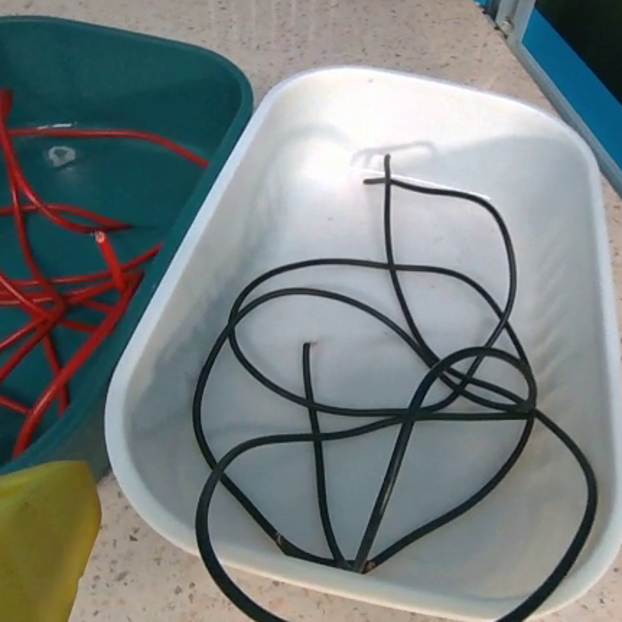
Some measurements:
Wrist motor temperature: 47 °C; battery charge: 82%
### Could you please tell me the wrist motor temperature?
The wrist motor temperature is 47 °C.

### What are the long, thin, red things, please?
They look like lengths of red cable or wire.

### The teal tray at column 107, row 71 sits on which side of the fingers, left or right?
Relative to the end effector, the teal tray at column 107, row 71 falls on the left.

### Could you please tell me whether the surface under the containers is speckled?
Yes, the surface under the containers is speckled.

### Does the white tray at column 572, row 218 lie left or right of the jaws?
Relative to my fingers, the white tray at column 572, row 218 is on my right.

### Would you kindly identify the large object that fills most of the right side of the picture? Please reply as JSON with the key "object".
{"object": "white plastic tray"}

